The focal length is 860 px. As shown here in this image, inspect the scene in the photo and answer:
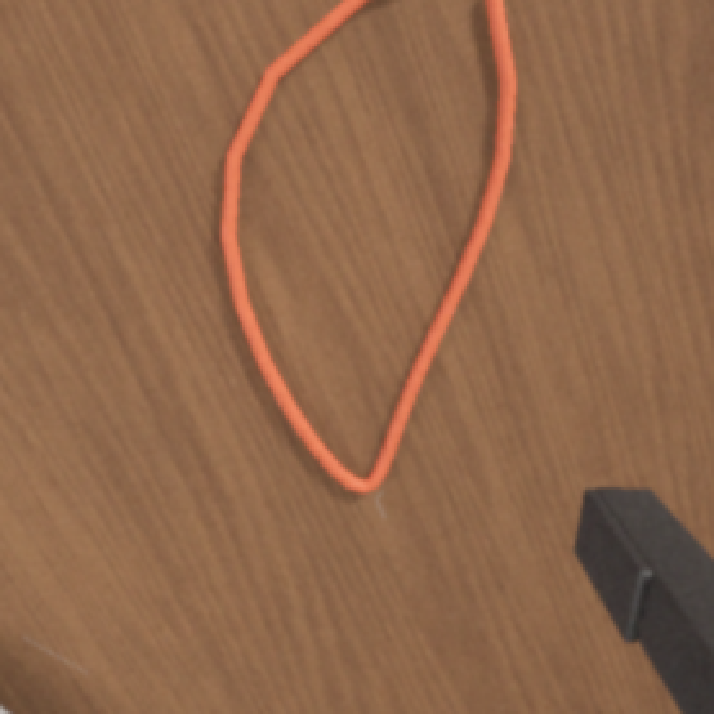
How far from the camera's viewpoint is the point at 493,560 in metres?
0.291

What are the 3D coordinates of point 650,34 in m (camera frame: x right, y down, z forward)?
(0.080, -0.088, 0.242)

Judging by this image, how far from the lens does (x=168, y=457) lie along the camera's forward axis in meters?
0.266

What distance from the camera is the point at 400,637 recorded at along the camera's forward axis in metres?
0.298

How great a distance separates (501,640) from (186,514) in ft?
0.391

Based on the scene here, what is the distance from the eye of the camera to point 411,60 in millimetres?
236

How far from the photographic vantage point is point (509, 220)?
0.254 m

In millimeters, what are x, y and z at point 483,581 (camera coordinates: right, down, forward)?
(42, 76, 294)

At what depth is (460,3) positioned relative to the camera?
0.233 metres

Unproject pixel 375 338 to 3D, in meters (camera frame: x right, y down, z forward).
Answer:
(0.005, -0.005, 0.261)

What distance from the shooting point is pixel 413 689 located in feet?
1.002

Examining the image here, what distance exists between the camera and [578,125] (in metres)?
0.247

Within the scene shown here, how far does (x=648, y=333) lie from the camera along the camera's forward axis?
27.1cm
